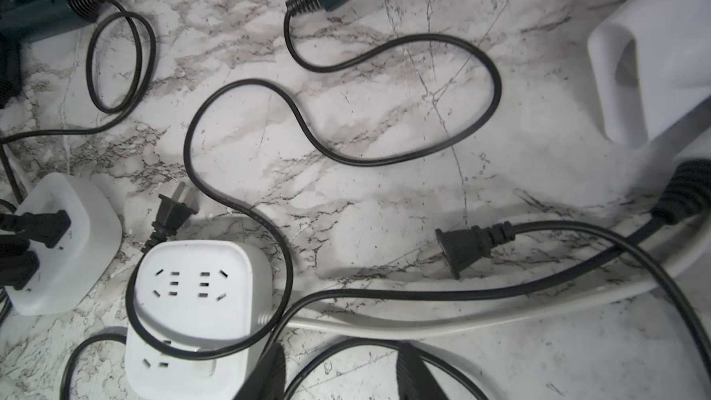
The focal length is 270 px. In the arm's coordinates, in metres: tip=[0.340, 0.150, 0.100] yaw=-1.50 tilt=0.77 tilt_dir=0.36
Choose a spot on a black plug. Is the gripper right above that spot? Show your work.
Black plug: pixel (468, 244)
Spot straight below the gripper: (376, 330)
Error right in the image ≈ 0.055 m
Error up in the image ≈ 0.046 m
Image right, in the arm's axes = (cos(yaw), sin(yaw)) = (cos(-1.50), sin(-1.50)) = (0.071, -0.997)
Image up, in the arm's axes = (-sin(yaw), cos(yaw)) = (0.997, 0.071)
Move = error right × image right + error up × image up = 0.055 × (0.071, -0.997) + 0.046 × (0.997, 0.071) = (0.050, -0.052) m
Target = tip + move = (0.340, 0.150) + (0.050, -0.052) = (0.390, 0.098) m
Length of the move = √(0.050² + (-0.052)²) = 0.072 m
Lined up (within 0.02 m)? 0.072 ≥ 0.02, so no
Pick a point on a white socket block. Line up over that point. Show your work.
White socket block: pixel (72, 263)
Spot straight below the gripper: (376, 330)
Error right in the image ≈ -0.243 m
Error up in the image ≈ 0.038 m
Image right, in the arm's axes = (cos(yaw), sin(yaw)) = (cos(-1.50), sin(-1.50)) = (0.071, -0.997)
Image up, in the arm's axes = (-sin(yaw), cos(yaw)) = (0.997, 0.071)
Move = error right × image right + error up × image up = -0.243 × (0.071, -0.997) + 0.038 × (0.997, 0.071) = (0.021, 0.245) m
Target = tip + move = (0.340, 0.150) + (0.021, 0.245) = (0.361, 0.395) m
Length of the move = √(0.021² + 0.245²) = 0.246 m
Lined up before moving (within 0.02 m)? 0.246 ≥ 0.02, so no
